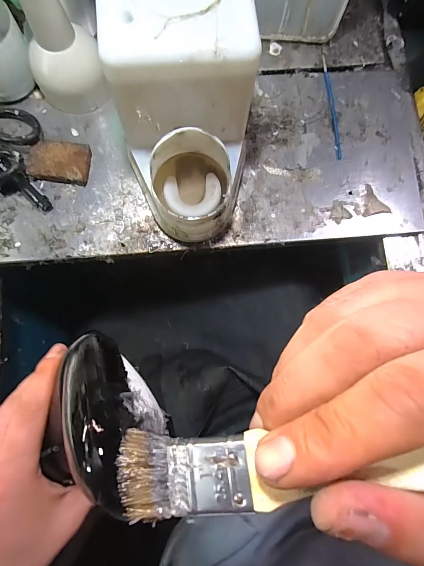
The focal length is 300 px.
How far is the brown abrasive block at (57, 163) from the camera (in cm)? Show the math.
Opposite edges: (24, 157), (90, 166)
Real size ≈ 8.1 cm
Size in the image = √((90 - 24)² + (166 - 157)²) = 67 px
Distance from the camera = focal length × real size / size in the image = 300 × 8.1 / 67 = 36.3 cm
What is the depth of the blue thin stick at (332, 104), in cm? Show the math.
Opposite edges: (322, 48), (339, 160)
Real size ≈ 15.1 cm
Size in the image = √((339 - 322)² + (160 - 48)²) = 113 px
Distance from the camera = focal length × real size / size in the image = 300 × 15.1 / 113 = 40.1 cm
